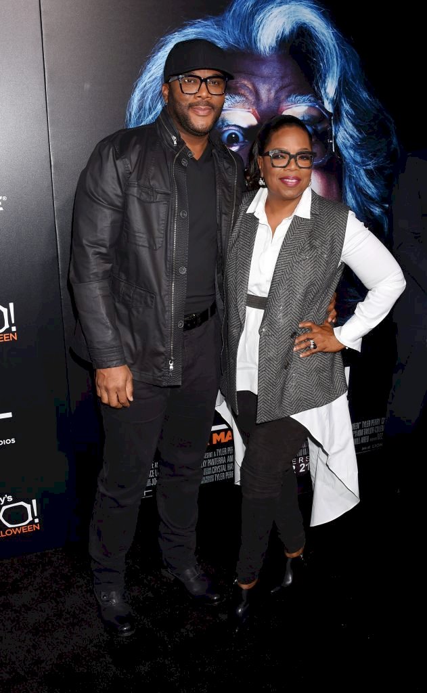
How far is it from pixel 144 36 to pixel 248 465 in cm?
170

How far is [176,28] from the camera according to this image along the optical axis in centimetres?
233

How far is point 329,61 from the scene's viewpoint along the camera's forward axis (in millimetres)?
2658

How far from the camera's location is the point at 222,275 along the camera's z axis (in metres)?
2.11

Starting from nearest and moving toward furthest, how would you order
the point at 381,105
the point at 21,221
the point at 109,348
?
the point at 109,348 < the point at 21,221 < the point at 381,105

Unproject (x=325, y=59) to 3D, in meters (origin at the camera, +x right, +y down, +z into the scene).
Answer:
(0.51, -1.30, 2.65)

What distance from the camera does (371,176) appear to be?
2873mm

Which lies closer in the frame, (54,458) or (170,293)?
(170,293)

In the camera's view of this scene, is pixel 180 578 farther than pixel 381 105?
No

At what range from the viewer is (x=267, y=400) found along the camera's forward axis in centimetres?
193

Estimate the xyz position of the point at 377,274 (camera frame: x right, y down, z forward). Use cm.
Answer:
(55, -24, 195)

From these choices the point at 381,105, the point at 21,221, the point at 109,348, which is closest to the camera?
the point at 109,348

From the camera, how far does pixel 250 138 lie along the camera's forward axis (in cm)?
257

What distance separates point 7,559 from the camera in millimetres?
2639

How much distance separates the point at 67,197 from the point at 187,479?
1.22m

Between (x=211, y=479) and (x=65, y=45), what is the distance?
6.66 feet

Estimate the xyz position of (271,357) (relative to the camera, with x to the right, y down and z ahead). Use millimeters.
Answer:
(191, 37, 1906)

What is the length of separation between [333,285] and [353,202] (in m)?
1.07

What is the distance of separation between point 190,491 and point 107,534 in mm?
369

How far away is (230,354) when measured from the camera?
204cm

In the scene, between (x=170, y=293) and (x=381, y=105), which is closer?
(x=170, y=293)

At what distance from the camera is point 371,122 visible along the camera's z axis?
2.81 meters

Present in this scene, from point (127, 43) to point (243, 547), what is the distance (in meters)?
1.96
